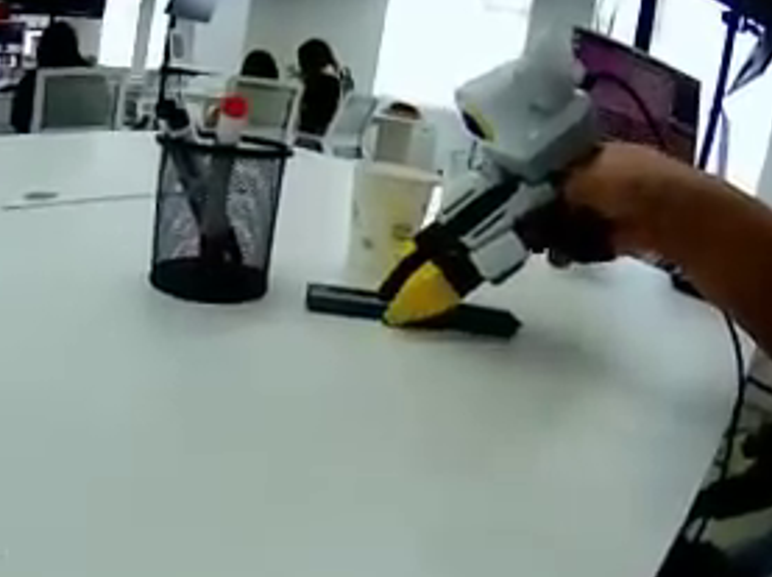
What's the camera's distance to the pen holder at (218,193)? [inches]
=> 13.3 inches
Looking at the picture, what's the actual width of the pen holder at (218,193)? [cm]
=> 7.4 centimeters
